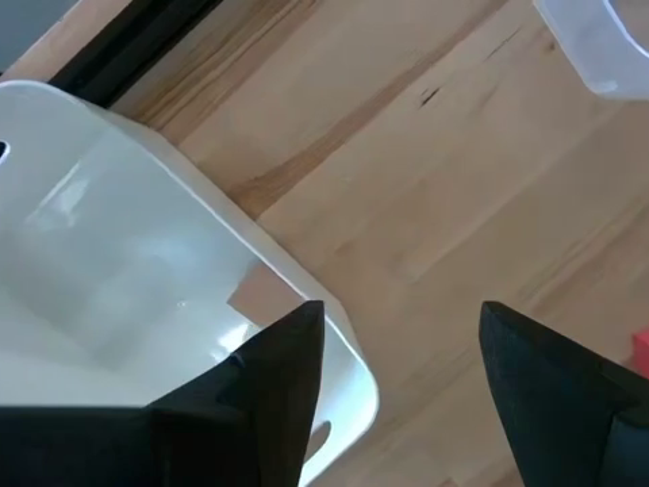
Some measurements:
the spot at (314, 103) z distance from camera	0.24 m
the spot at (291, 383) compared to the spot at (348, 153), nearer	The spot at (291, 383)
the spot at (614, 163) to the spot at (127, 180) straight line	0.28 m
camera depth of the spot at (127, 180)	0.25 m
